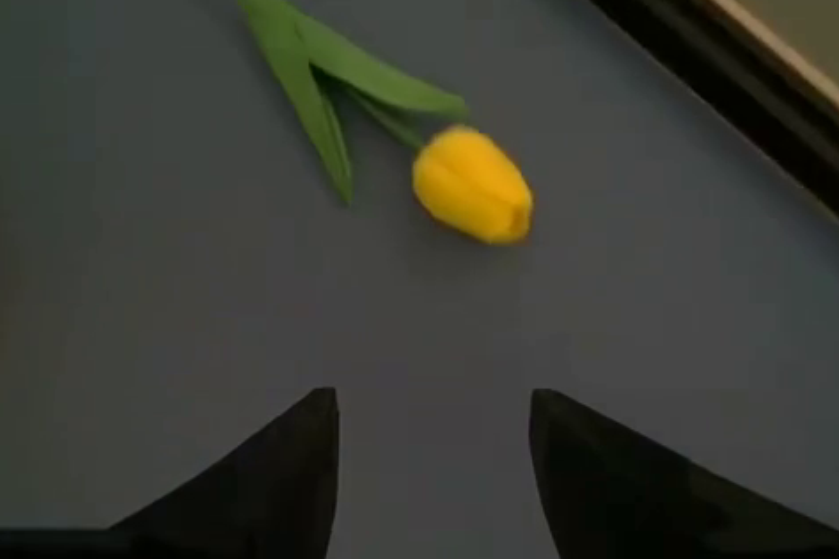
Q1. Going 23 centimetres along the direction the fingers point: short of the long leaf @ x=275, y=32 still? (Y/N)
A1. N

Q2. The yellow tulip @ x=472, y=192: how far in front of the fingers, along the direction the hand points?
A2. 0.105 metres

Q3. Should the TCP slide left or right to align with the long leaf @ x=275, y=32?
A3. left

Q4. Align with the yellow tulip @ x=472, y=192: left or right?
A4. right

